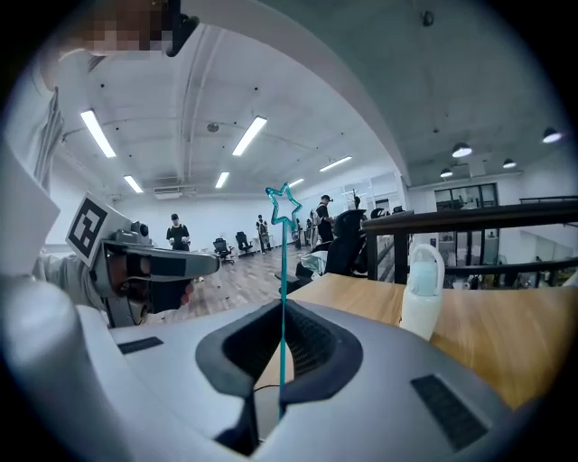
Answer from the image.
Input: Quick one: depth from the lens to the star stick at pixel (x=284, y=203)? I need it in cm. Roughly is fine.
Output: Approximately 564 centimetres
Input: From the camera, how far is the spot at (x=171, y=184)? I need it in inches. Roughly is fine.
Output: Approximately 147 inches
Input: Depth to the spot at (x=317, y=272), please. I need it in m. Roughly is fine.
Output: Approximately 1.25 metres
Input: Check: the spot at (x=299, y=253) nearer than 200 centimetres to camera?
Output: No
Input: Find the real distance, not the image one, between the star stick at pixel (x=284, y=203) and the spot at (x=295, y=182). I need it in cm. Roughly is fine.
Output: Approximately 102 centimetres
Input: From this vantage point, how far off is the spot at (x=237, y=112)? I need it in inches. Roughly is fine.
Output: Approximately 88 inches
